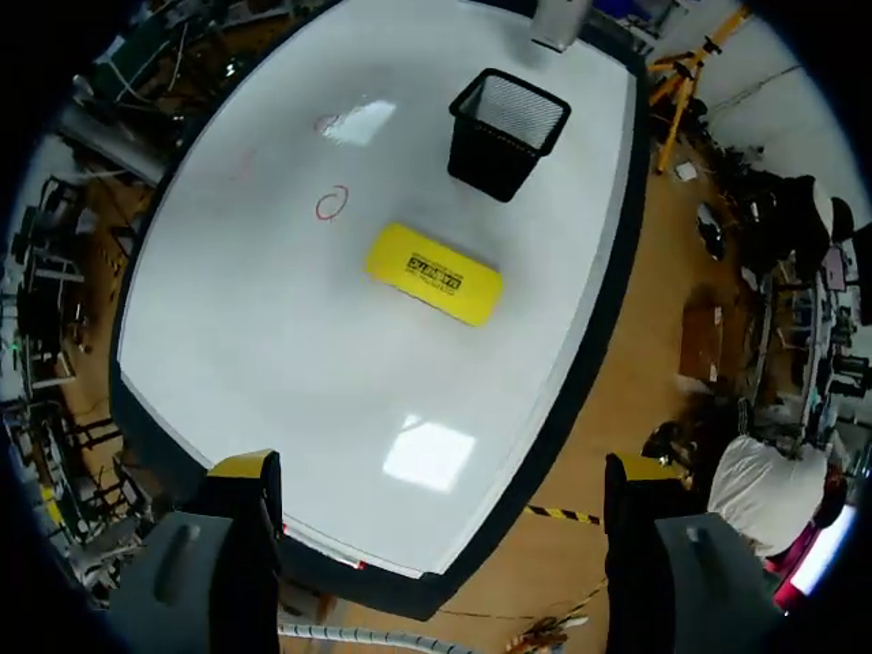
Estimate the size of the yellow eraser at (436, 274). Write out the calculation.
Physical span ≈ 11.3 cm
Endpoints: (373, 244), (495, 303)
Span in pixels = √((495 - 373)² + (303 - 244)²) = 136 px
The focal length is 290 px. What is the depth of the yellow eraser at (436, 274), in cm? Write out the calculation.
Depth = focal length × physical span / span in pixels = 290 × 11.3 / 136 = 24.1 cm
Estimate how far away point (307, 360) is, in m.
0.251
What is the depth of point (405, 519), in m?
0.259
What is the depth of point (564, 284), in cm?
26.3
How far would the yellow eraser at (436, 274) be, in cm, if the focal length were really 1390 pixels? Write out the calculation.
Depth = focal length × physical span / span in pixels = 1390 × 11.3 / 136 = 115.5 cm
